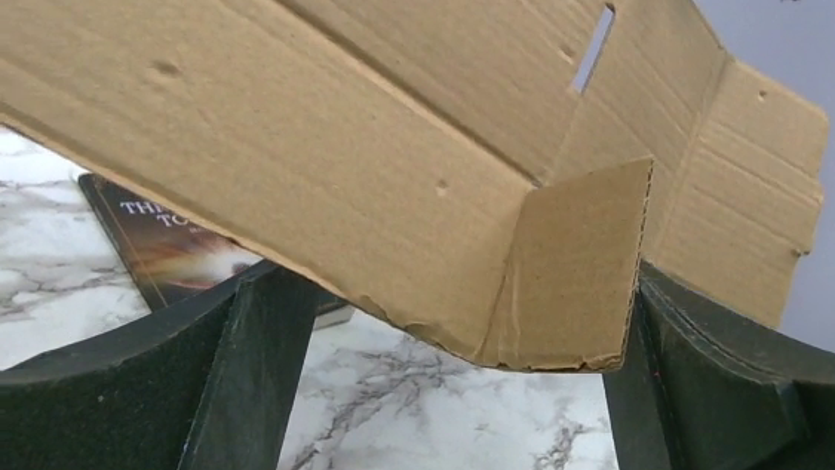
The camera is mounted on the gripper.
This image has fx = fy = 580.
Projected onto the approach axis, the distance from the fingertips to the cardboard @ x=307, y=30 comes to 19 millimeters.
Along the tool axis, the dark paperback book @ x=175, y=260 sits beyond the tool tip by 158 millimeters.
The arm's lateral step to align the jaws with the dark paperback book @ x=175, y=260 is 225 millimeters to the left.
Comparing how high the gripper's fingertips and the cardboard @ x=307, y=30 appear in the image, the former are lower.
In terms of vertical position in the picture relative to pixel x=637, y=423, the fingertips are further up.
